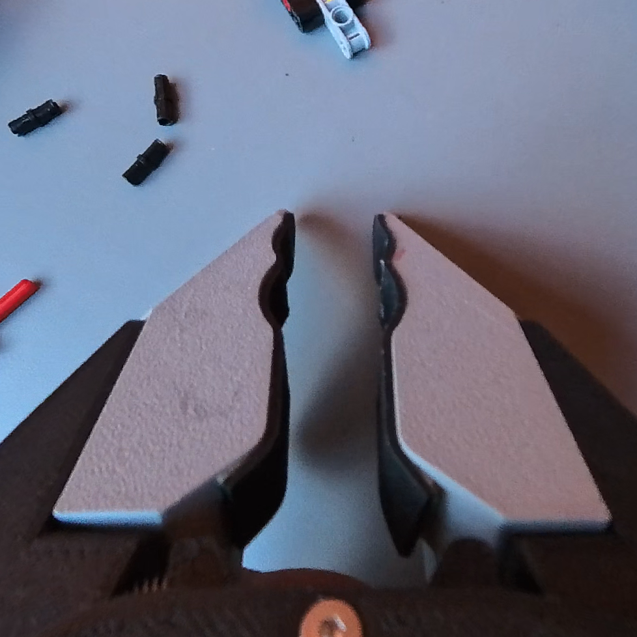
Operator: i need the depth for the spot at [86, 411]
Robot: It's about 0.080 meters away.
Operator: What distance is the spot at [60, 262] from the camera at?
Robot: Its depth is about 0.161 meters.
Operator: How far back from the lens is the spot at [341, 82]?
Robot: The spot at [341, 82] sits about 0.160 meters away.
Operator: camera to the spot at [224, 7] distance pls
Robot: About 0.168 meters.
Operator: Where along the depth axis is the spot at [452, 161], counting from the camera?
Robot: Maybe 0.152 meters.
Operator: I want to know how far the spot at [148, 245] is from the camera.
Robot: Close to 0.159 meters.
